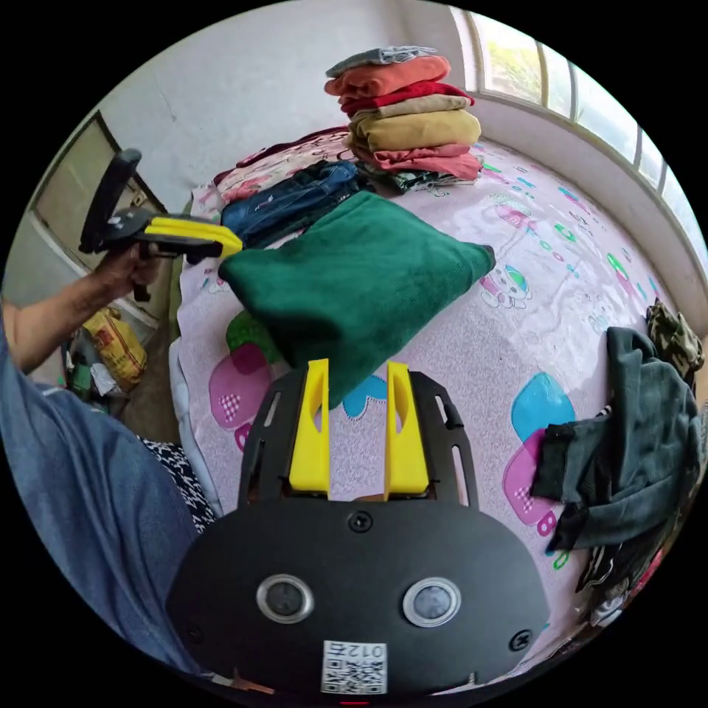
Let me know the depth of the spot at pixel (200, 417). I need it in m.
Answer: 0.348 m
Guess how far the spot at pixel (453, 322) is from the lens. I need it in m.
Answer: 0.368 m
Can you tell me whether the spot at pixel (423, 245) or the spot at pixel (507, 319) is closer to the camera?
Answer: the spot at pixel (423, 245)
